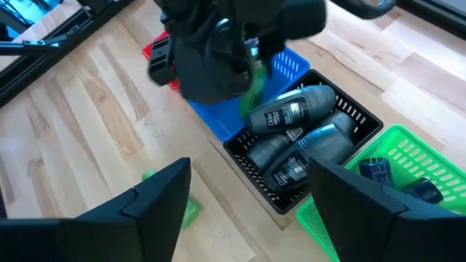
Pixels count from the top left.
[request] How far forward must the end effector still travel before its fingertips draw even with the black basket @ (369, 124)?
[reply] Roughly 16.3 cm.
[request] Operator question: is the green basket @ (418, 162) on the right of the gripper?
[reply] Yes.
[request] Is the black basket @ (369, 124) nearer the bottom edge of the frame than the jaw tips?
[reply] No.
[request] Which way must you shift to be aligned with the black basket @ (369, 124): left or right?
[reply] Right.
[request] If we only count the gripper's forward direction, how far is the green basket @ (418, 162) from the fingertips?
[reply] Roughly 13.7 cm.
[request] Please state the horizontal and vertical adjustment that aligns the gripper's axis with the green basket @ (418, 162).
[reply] Right by 19.6 cm; down by 7.0 cm.
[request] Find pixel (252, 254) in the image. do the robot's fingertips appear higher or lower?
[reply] Higher.
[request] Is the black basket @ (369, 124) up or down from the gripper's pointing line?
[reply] Down.
